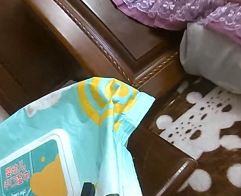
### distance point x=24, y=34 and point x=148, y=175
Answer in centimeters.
Around 39.1 cm.

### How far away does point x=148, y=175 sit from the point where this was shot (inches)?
Around 6.6 in.

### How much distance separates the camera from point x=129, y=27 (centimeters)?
Around 32.7 cm.

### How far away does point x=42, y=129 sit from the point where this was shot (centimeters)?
Around 15.0 cm.

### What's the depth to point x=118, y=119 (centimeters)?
Around 13.1 cm.

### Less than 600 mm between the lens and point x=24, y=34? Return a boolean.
True

